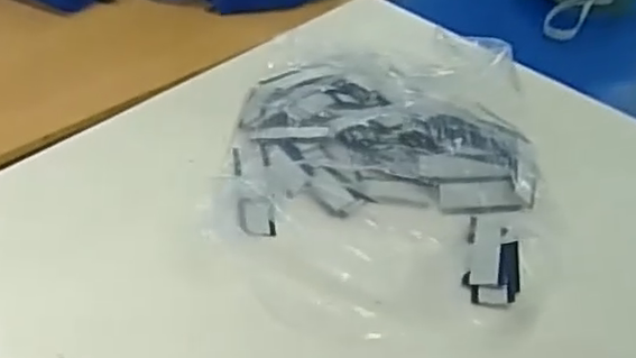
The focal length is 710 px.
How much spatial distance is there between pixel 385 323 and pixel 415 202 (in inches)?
4.41

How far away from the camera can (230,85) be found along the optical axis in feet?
2.020

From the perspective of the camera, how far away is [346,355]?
0.433 meters

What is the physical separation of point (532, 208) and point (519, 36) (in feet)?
1.300

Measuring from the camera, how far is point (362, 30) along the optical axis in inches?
25.05

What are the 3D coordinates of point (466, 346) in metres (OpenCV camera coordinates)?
(0.085, 0.099, 0.436)

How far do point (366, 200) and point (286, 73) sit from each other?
0.524ft

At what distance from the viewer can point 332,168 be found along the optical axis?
528mm

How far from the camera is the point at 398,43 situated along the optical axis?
0.614 m

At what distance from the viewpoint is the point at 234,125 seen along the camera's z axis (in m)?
0.564

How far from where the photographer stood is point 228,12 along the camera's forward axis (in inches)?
29.05

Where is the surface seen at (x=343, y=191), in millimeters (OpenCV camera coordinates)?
(16, 9, 517)

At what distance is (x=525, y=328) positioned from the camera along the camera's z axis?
1.474ft

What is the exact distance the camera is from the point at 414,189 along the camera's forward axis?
53.5 centimetres

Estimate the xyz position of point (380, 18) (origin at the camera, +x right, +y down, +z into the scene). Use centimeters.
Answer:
(5.2, -14.1, 63.7)
